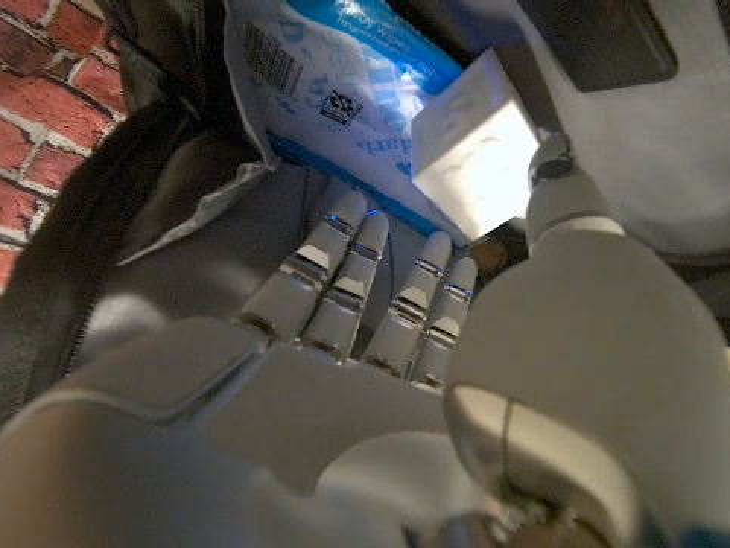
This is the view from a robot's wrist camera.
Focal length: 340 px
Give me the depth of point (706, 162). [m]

0.106

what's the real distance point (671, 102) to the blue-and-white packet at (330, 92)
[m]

0.168

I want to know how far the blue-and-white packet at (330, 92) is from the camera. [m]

0.207

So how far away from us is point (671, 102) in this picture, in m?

0.099

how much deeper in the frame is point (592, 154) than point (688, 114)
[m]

0.051

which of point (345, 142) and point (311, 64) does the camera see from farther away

point (345, 142)

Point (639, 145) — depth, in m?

0.124

